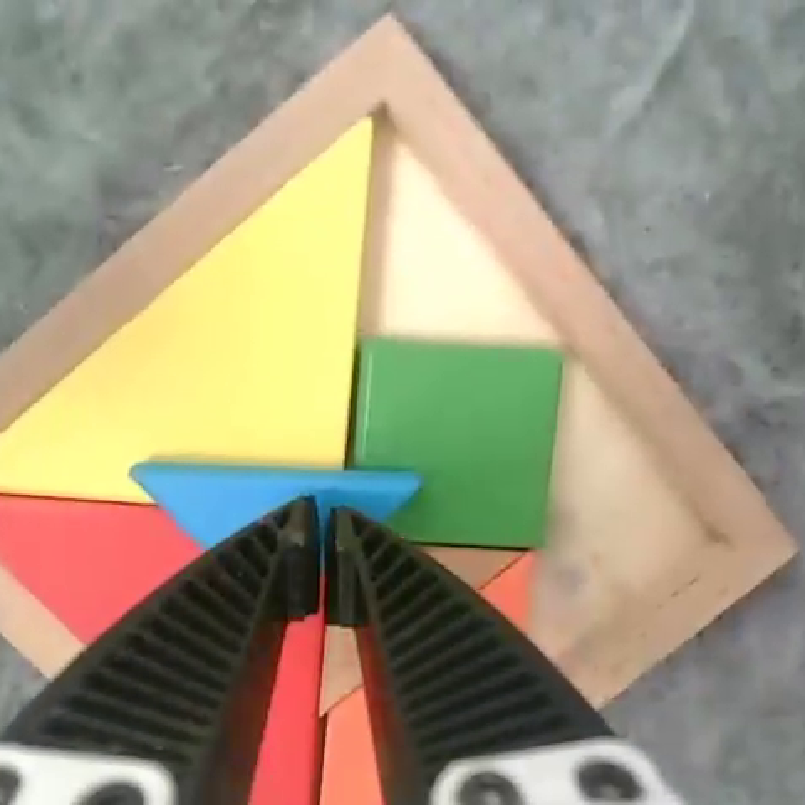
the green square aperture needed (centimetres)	3.6
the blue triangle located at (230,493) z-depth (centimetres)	13.6
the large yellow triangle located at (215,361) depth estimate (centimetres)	13.8
